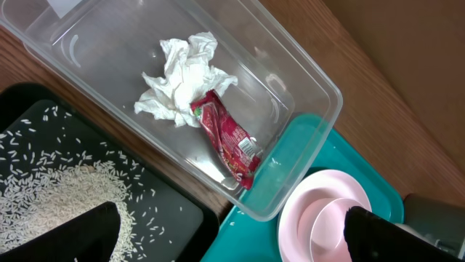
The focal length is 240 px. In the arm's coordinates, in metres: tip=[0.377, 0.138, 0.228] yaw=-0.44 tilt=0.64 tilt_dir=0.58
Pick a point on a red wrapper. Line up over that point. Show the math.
Red wrapper: at (236, 148)
Going straight down, the gripper lands at: (168, 170)
Error right in the image ≈ 0.087 m
Error up in the image ≈ 0.030 m
Image right, in the arm's axes = (cos(yaw), sin(yaw)) = (cos(-0.44), sin(-0.44)) = (0.905, -0.426)
Image up, in the arm's axes = (-sin(yaw), cos(yaw)) = (0.426, 0.905)
Move = error right · image right + error up · image up = 0.087 · (0.905, -0.426) + 0.030 · (0.426, 0.905) = (0.092, -0.010) m
Goal = tip + move = (0.377, 0.138) + (0.092, -0.010) = (0.469, 0.128) m
Distance to move = √(0.092² + (-0.010)²) = 0.093 m
Lined up already (within 0.02 m)? 0.093 ≥ 0.02, so no
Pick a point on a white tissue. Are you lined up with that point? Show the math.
White tissue: at (192, 78)
Going straight down, the gripper lands at: (168, 170)
Error right in the image ≈ 0.019 m
Error up in the image ≈ 0.110 m
Image right, in the arm's axes = (cos(yaw), sin(yaw)) = (cos(-0.44), sin(-0.44)) = (0.905, -0.426)
Image up, in the arm's axes = (-sin(yaw), cos(yaw)) = (0.426, 0.905)
Move = error right · image right + error up · image up = 0.019 · (0.905, -0.426) + 0.110 · (0.426, 0.905) = (0.064, 0.091) m
Goal = tip + move = (0.377, 0.138) + (0.064, 0.091) = (0.441, 0.229) m
Distance to move = √(0.064² + 0.091²) = 0.111 m
Lined up (within 0.02 m)? 0.111 ≥ 0.02, so no
